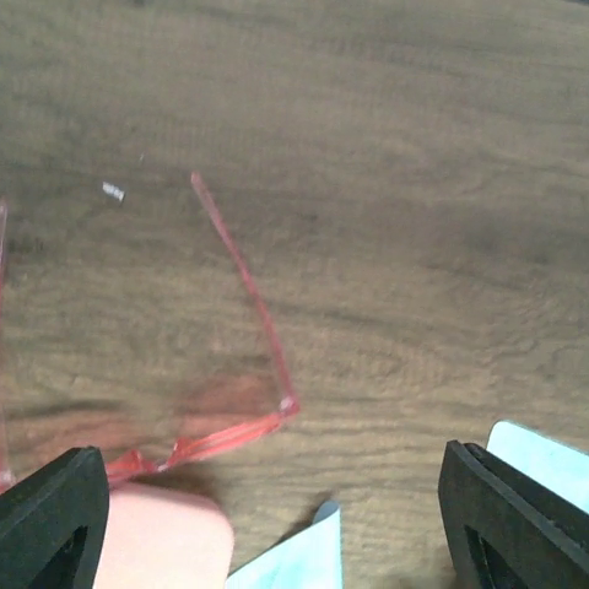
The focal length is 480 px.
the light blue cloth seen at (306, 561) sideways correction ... Right: 1.8 cm
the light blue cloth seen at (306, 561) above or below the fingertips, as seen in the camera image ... Below
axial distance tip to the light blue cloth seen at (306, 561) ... 9.8 cm
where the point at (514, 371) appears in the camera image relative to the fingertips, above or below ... Above
